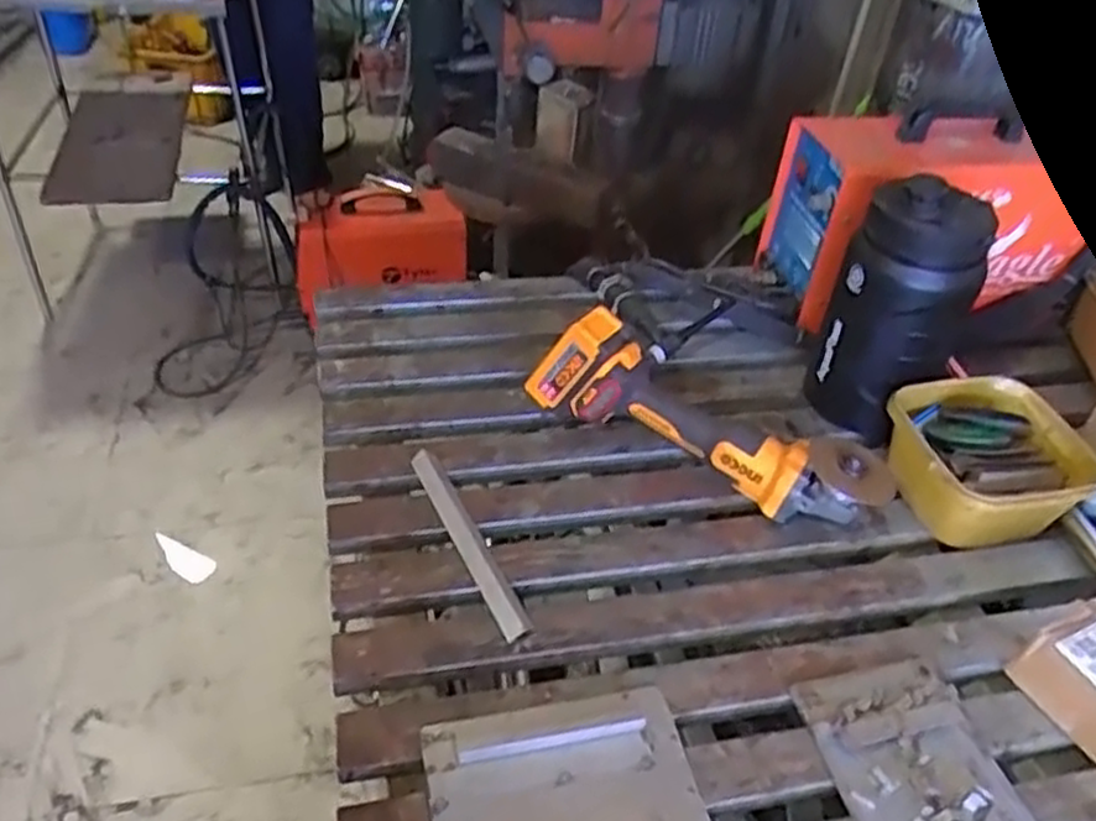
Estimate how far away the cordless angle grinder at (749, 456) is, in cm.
93.5
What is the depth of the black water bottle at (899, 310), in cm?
95.0
